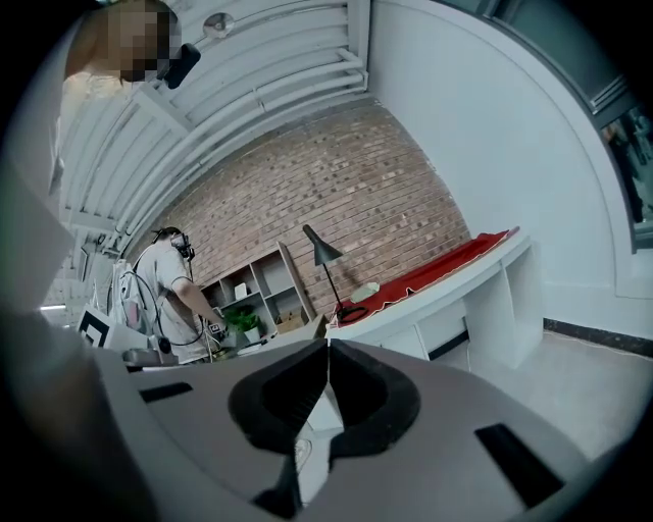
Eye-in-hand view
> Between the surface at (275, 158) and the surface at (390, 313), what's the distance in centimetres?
About 150.0 cm
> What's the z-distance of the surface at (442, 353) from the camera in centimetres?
About 93.2 cm
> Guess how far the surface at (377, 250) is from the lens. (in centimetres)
About 108.8 cm
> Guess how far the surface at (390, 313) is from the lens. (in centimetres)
About 51.9 cm
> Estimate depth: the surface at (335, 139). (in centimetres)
About 117.7 cm
